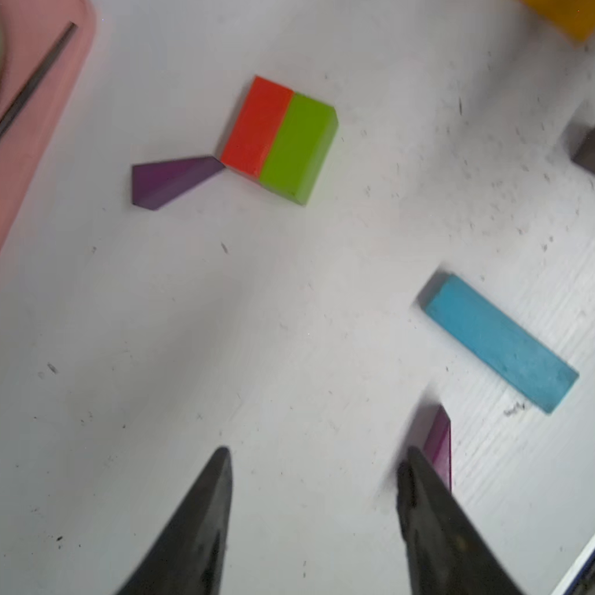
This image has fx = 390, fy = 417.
Let me know whether the red block at (x=267, y=99) exceeds 5.4 centimetres in width.
no
Let me know whether the green block at (x=305, y=136) exceeds 2 centimetres in width.
yes
Let me know whether the blue bar at (x=456, y=307) exceeds 6 centimetres in width.
no
